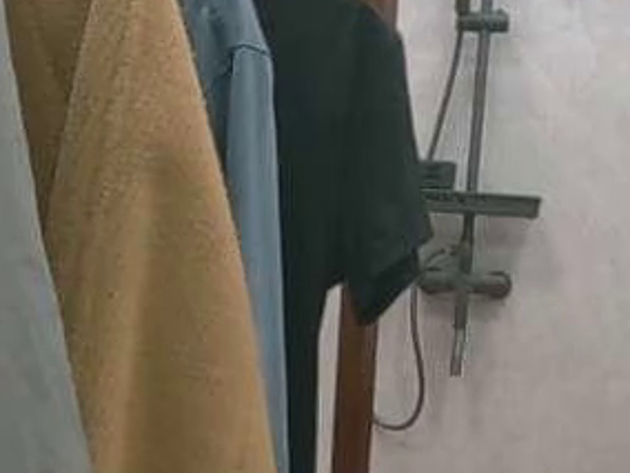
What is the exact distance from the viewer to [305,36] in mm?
682

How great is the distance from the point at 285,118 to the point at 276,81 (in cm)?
3.0

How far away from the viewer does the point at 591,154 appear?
1.795 metres

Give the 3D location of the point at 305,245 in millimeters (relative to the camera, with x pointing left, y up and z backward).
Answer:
(7, -8, -673)

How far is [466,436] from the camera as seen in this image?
6.024ft

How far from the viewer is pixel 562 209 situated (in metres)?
1.805

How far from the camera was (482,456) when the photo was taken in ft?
6.004

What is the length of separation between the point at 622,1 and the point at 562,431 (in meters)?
0.888

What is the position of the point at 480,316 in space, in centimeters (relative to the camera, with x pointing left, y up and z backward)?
(-35.1, -17.1, -183.4)

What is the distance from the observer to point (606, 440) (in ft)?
5.847

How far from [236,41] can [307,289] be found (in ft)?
0.715

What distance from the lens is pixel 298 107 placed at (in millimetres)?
678

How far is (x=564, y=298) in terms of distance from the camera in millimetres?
1802

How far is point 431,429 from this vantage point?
1851 millimetres

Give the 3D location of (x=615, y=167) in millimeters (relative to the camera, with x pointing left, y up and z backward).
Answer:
(-615, 139, -1786)

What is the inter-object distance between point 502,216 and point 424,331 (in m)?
0.291
